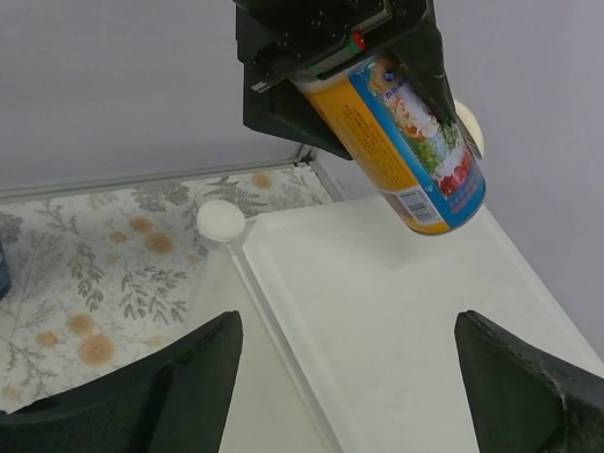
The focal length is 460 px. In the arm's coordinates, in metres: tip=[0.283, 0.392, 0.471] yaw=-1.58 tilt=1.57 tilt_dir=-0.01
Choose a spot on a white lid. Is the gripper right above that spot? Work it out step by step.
White lid: at (222, 221)
Where the gripper would land: (237, 449)
Error right in the picture: about -0.039 m
Error up in the picture: about 0.158 m
Picture right, in the arm's axes = (cos(yaw), sin(yaw)) = (cos(-1.58), sin(-1.58)) = (-0.009, -1.000)
Picture up, in the arm's axes = (-sin(yaw), cos(yaw)) = (1.000, -0.009)
Move = error right * picture right + error up * picture up = -0.039 * (-0.009, -1.000) + 0.158 * (1.000, -0.009) = (0.158, 0.038) m
Target = tip + move = (0.283, 0.392) + (0.158, 0.038) = (0.441, 0.430) m
Distance to move = sqrt(0.158^2 + 0.038^2) = 0.163 m
Lined up (within 0.02 m)? 0.163 >= 0.02, so no
